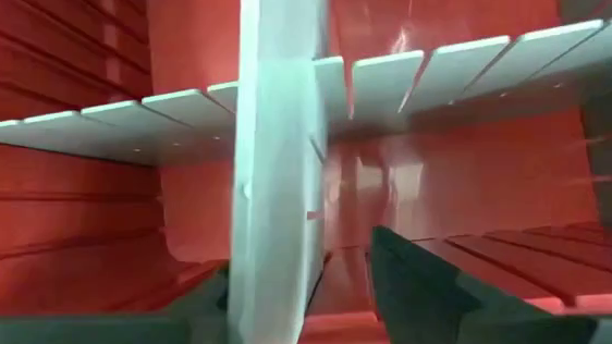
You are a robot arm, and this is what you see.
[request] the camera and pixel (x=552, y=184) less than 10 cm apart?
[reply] No
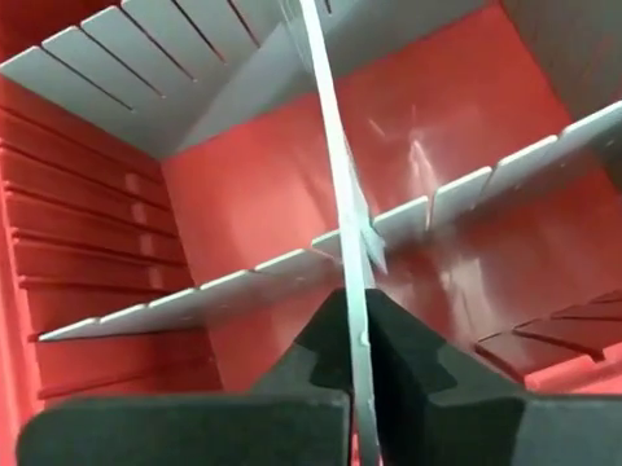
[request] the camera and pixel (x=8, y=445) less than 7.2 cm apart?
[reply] No
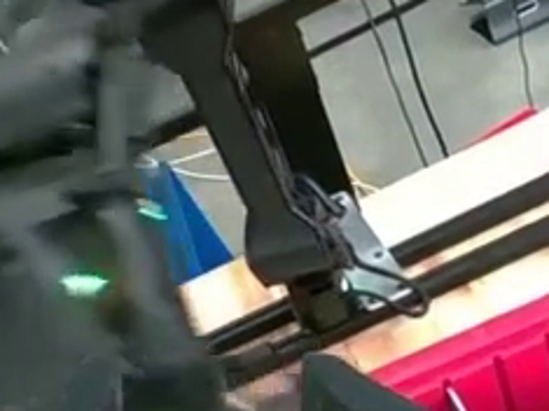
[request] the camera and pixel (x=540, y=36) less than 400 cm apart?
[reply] Yes
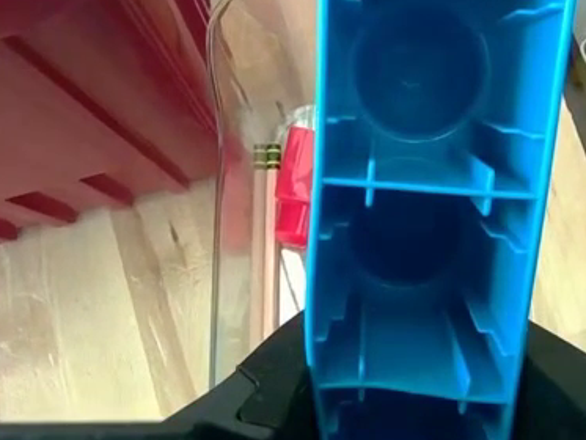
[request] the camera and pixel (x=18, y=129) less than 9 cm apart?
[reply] No
